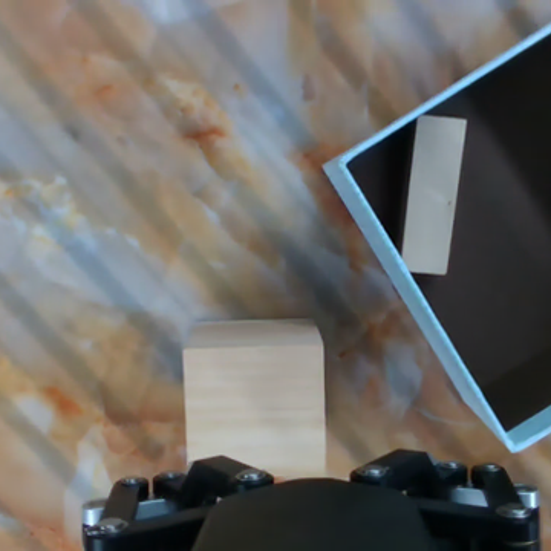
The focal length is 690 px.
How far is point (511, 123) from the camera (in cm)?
34.4
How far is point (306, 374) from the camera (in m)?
0.293
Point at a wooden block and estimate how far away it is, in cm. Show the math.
Position in the image: (254, 360)
Endpoints: (186, 400), (323, 397)
Span in the image = sqrt((323 - 186)^2 + (400 - 397)^2) = 137 px
Real span ≈ 5.8 cm
Distance from the camera = focal length * real span / span in the image = 690 * 5.8 / 137 = 29.2 cm
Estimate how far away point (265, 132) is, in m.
0.337
